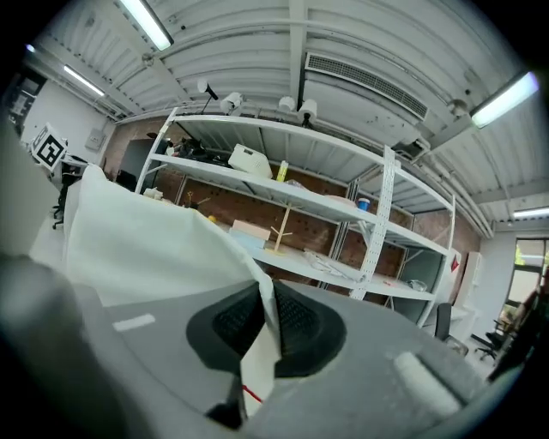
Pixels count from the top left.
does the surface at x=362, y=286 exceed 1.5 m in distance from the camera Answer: No.
